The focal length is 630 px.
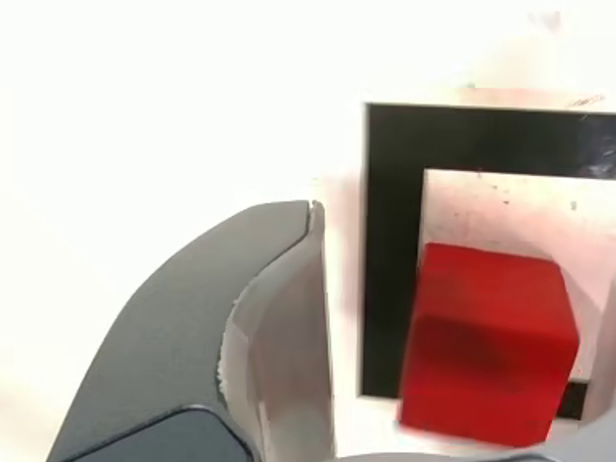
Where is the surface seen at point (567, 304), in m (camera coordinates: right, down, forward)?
(0.069, 0.020, 0.164)

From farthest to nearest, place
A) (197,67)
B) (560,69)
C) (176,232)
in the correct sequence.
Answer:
(176,232)
(197,67)
(560,69)

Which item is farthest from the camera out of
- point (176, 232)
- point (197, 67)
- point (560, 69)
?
point (176, 232)

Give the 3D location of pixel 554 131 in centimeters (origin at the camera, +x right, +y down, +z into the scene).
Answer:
(6.6, -2.6, 16.7)

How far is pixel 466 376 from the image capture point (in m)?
0.162

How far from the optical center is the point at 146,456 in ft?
0.225

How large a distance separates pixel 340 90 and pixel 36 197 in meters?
0.112

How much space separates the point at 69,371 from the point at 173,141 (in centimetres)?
11.5

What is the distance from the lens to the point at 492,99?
0.548ft

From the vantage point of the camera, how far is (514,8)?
0.156 meters

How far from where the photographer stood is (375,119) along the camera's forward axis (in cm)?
17.6

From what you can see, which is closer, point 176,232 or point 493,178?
point 493,178

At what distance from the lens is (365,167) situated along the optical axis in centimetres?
18.3

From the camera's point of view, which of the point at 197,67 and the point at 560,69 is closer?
the point at 560,69

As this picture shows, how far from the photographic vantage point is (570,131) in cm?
16.6

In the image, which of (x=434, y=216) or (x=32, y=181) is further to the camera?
(x=32, y=181)

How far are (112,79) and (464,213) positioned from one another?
0.364 feet

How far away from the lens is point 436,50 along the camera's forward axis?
0.165 meters

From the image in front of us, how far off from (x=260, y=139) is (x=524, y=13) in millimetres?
79

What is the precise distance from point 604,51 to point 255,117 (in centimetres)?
9.4

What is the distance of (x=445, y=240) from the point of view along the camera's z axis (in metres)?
0.188

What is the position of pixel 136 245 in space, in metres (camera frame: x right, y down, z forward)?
(-0.058, 0.005, 0.213)

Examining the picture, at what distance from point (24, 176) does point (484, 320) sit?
154mm
